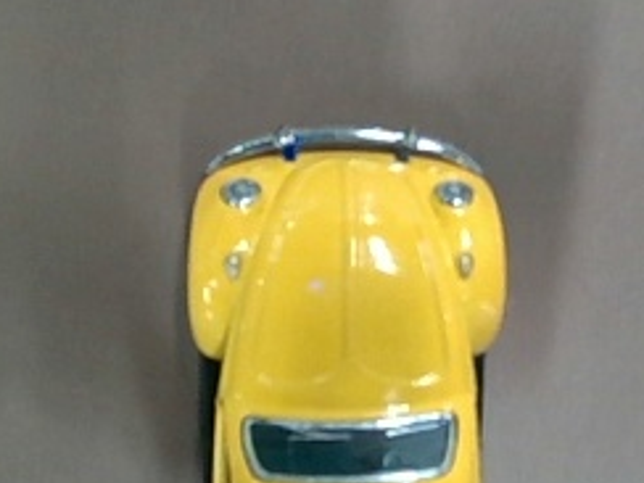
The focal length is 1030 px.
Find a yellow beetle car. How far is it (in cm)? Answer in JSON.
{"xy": [339, 471], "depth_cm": 14.1}
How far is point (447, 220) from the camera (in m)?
0.149
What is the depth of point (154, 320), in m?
0.169
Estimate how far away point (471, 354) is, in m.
0.152
